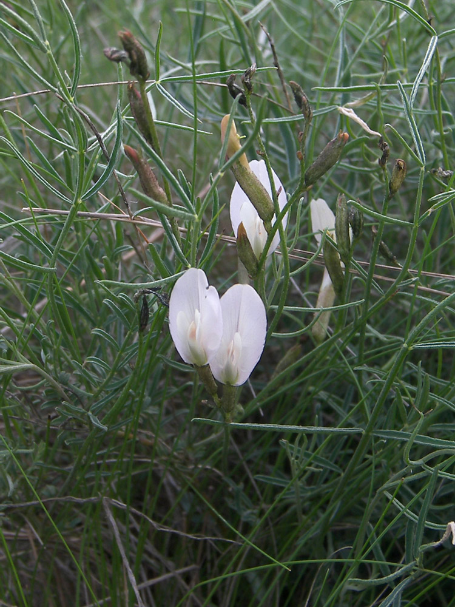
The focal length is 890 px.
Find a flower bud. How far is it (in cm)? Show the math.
Location: (248, 175)
Edge pixels: (222, 118), (270, 227)
Apparent size = √((270 − 222)² + (227 − 118)²) = 119 px
Actual size ≈ 2.4 cm
Depth = focal length × actual size / apparent size = 890 × 2.4 / 119 = 17.9 cm
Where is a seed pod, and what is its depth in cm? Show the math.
Location: (342, 228)
Edge pixels: (340, 193), (344, 263)
Apparent size = √((344 − 340)² + (263 − 193)²) = 70 px
Actual size ≈ 1.5 cm
Depth = focal length × actual size / apparent size = 890 × 1.5 / 70 = 19.1 cm
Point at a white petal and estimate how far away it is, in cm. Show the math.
Location: (240, 334)
Edge pixels: (232, 384), (247, 284)
Apparent size = √((247 − 232)² + (384 − 284)²) = 101 px
Actual size ≈ 2.0 cm
Depth = focal length × actual size / apparent size = 890 × 2.0 / 101 = 17.6 cm
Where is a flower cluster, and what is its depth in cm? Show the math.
Location: (218, 327)
Edge pixels: (179, 278), (252, 371)
Apparent size = √((252 − 179)² + (371 − 278)²) = 118 px
Actual size ≈ 2.3 cm
Depth = focal length × actual size / apparent size = 890 × 2.3 / 118 = 17.3 cm
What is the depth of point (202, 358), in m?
0.173
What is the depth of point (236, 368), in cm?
17.7
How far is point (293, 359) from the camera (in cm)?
21.0
